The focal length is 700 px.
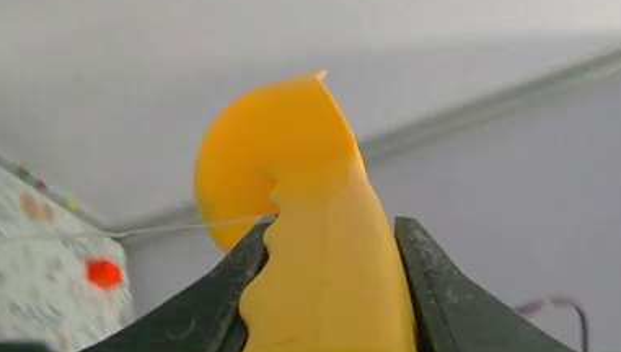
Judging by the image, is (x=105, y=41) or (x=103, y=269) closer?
(x=105, y=41)

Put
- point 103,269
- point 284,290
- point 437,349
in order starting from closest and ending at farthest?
point 437,349
point 284,290
point 103,269

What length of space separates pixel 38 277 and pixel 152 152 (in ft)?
0.712

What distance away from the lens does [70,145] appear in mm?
869

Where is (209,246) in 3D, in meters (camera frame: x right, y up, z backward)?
(-0.153, -0.107, -1.089)

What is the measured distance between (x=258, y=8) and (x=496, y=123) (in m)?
0.465

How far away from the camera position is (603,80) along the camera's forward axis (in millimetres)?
1020

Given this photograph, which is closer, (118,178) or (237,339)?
(237,339)

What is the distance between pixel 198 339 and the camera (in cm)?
8.3

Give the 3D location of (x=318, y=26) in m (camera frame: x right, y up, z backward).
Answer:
(0.010, 0.169, -0.788)

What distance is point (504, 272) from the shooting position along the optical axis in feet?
3.200

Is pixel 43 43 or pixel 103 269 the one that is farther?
pixel 103 269

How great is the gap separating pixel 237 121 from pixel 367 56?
0.695 metres

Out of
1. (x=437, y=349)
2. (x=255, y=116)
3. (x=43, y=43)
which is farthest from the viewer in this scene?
(x=43, y=43)

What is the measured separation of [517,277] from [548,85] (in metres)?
0.293

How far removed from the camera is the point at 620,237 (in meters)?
0.942

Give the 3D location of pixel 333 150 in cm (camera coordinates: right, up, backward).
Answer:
(0.6, 0.6, -17.5)

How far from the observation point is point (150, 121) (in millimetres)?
871

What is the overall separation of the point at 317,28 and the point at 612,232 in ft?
1.643

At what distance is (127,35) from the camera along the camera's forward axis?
717 millimetres

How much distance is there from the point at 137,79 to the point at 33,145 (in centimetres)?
16.5

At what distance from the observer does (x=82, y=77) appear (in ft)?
2.493

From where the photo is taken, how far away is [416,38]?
2.811 feet
